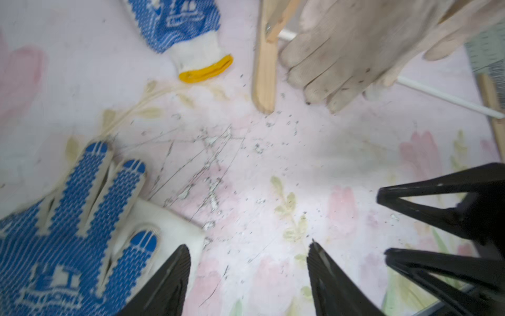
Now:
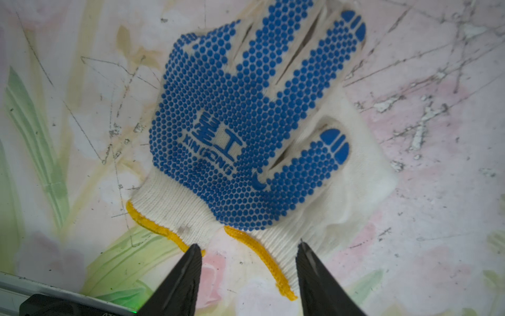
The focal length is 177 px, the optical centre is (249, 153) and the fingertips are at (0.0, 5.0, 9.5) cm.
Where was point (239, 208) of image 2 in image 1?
out of view
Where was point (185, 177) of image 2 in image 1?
out of view
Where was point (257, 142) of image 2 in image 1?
[86, 268]
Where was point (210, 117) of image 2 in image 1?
[44, 267]
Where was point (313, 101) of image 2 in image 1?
[113, 225]
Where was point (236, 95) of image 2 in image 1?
[57, 245]
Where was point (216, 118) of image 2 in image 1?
[50, 266]
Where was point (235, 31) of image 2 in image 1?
[40, 208]
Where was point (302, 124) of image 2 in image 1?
[111, 242]
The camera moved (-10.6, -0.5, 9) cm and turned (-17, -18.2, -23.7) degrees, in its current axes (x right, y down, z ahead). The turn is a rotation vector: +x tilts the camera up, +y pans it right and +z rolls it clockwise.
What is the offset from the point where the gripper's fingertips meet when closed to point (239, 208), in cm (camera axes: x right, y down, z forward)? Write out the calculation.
Same point in image 1: out of view, so can't triangulate
Estimated depth ≈ 12.8 cm
Right of the camera ≈ -0.7 cm
Down from the camera ≈ 3.7 cm
From the fingertips = (right, down, depth) - fingertips = (-0.7, 3.7, 12.8) - (0.0, 5.0, 9.5) = (-0.7, -1.3, 3.3) cm
Between the fingers? no
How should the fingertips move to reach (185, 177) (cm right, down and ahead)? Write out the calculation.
Same point in image 1: out of view, so can't triangulate
Estimated depth ≈ 13.8 cm
Right of the camera = (x - centre x) × depth / focal length = (185 - 249) × 13.8 / 177 = -5.0 cm
Down from the camera = (y - centre y) × depth / focal length = (177 - 153) × 13.8 / 177 = 1.9 cm
From the fingertips = (right, down, depth) - fingertips = (-5.0, 1.9, 13.8) - (0.0, 5.0, 9.5) = (-5.0, -3.1, 4.3) cm
Between the fingers? no
